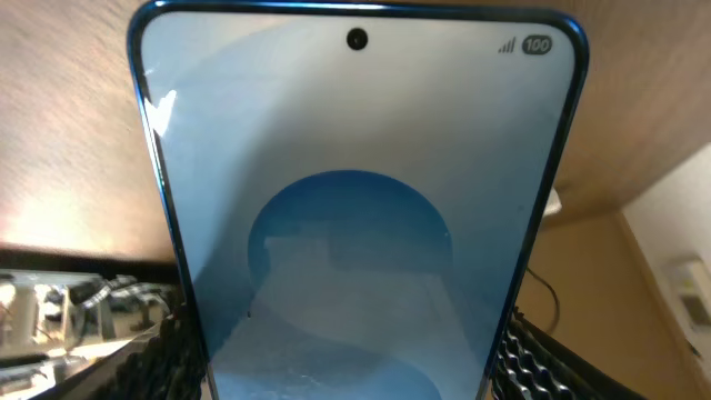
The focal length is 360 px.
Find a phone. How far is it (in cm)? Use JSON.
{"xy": [357, 123], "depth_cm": 6.6}
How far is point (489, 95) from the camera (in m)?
0.06
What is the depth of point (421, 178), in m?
0.07
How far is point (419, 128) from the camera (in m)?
0.07
